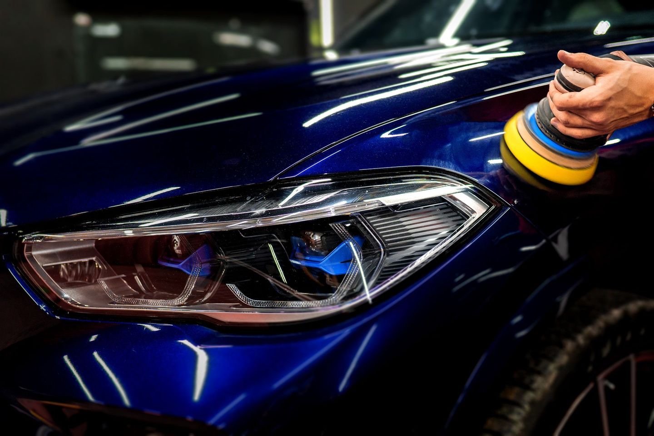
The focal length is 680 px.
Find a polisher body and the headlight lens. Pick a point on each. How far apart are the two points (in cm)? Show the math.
Polisher body: at (551, 141), depth ≈ 97.0 cm
Headlight lens: at (255, 248), depth ≈ 94.7 cm
Gap across the image ≈ 44.8 cm
Depth gap = 97.0 − 94.7 = 2.3 cm
Total distance = √(gap across the image² + depth gap²) = √(44.8² + 2.3²) = 44.9 cm
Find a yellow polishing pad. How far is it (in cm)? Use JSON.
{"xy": [542, 162], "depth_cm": 97.5}
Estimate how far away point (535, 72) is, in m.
1.08
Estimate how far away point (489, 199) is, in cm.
96.2
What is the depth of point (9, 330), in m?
0.95
